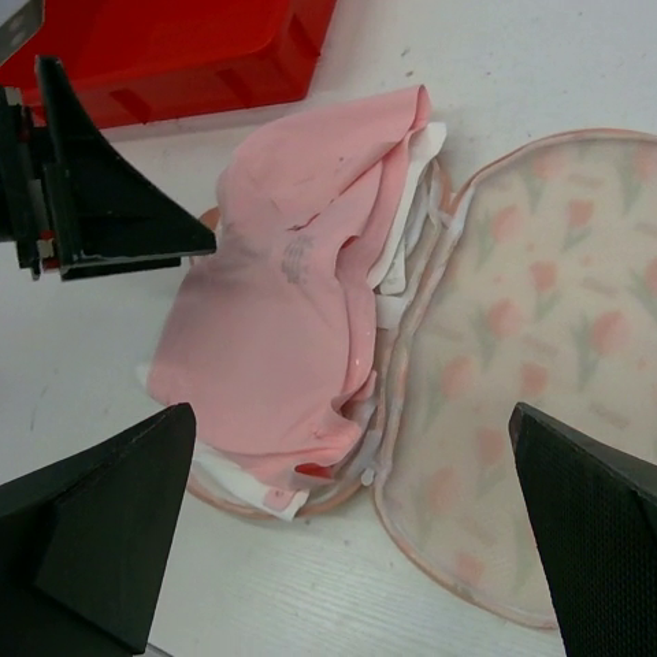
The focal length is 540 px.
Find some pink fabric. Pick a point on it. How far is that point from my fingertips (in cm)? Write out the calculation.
Where the fingertips would meet: pixel (348, 402), depth ≈ 14.9 cm
Pink fabric: pixel (267, 341), depth ≈ 36.0 cm
Forward = object depth - fingertip depth = 36.0 - 14.9 = 21.1 cm
Right of the fingertips ≈ -5.6 cm
Down from the fingertips ≈ -1.5 cm
Distance = √(forward² + right² + down²) = √(21.1² + (-5.6)² + (-1.5)²) = 21.9 cm
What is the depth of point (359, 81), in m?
0.47
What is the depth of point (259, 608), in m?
0.36
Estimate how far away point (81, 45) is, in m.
0.70
